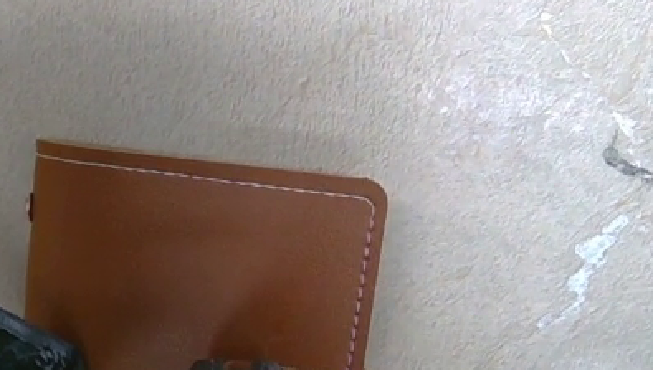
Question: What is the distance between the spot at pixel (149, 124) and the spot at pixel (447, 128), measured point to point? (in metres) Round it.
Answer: Just about 0.07m.

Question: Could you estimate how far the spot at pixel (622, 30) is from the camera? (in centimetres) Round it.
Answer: Depth: 16cm.

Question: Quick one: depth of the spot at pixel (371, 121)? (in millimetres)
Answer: Estimated at 163mm.

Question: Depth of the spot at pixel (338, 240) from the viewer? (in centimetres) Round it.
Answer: I'd say 15cm.

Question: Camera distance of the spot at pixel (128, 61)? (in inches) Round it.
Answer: 6in from the camera.

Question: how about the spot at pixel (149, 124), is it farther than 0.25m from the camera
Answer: no

